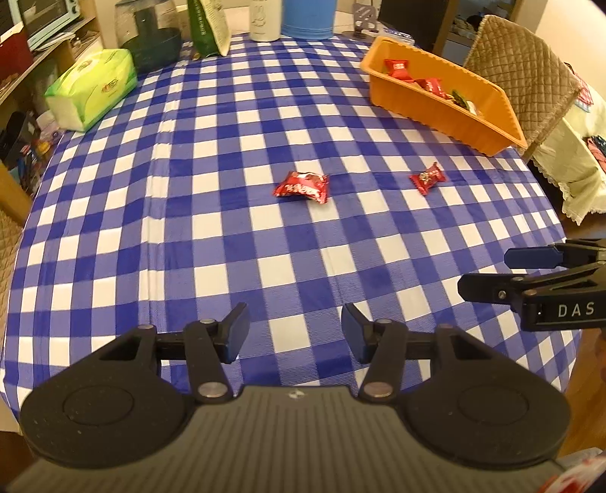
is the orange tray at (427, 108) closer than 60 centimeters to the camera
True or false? true
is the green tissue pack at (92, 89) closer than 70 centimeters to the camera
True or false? true
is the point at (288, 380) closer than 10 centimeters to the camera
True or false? false
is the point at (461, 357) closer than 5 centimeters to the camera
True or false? false
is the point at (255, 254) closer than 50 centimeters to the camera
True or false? true
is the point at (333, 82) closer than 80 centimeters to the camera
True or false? true
